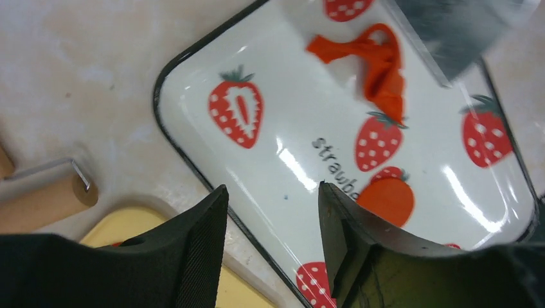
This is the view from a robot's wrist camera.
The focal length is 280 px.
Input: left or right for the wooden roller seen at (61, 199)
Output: Left
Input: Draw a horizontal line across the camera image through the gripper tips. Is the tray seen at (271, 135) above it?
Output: Yes
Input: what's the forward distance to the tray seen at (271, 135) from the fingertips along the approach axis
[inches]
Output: 3.6 inches
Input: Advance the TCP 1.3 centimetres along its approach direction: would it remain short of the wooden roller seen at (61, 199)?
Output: Yes
